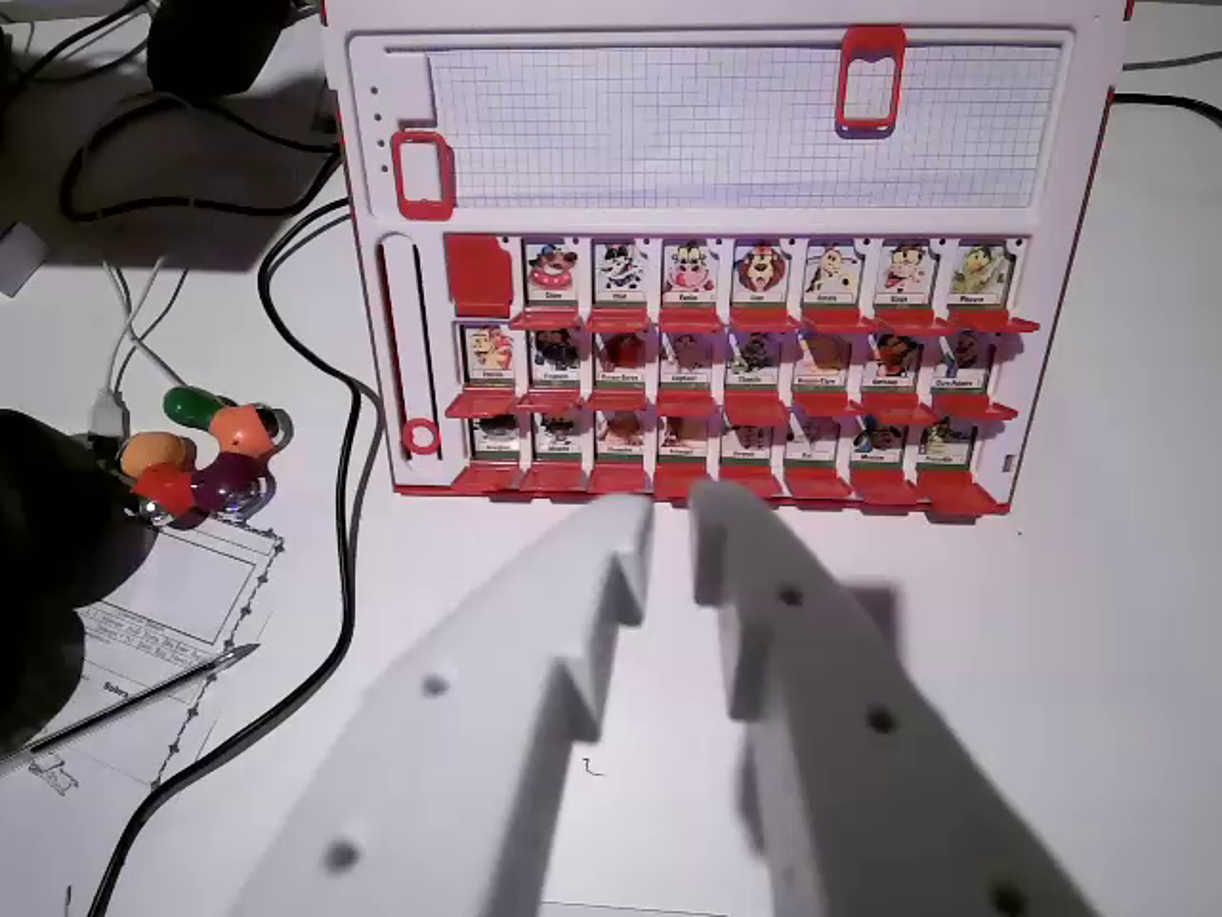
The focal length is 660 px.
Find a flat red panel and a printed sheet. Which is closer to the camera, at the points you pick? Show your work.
Flat red panel: pixel (478, 274), depth ~ 29.3 cm
Printed sheet: pixel (172, 612), depth ~ 32.8 cm
Comparison: 29.3 < 32.8
Closer: flat red panel
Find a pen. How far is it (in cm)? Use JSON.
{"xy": [146, 698], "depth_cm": 31.2}
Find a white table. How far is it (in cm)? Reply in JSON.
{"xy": [1129, 631], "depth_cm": 30.3}
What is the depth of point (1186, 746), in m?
0.283
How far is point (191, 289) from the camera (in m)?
0.405
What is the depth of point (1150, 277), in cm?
37.6
